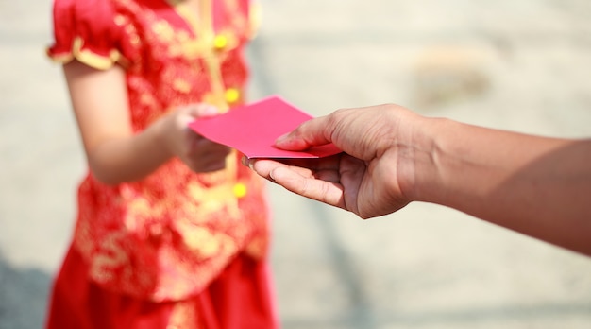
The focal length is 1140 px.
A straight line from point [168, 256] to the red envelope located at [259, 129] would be 17.8cm long.
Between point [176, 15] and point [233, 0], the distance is 7.8cm.
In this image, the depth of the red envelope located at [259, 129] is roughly 92.5cm.
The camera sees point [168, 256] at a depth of 103.4cm.
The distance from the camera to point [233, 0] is 105.3cm.
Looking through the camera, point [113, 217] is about 103.0cm away.
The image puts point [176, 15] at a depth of 99.5cm.
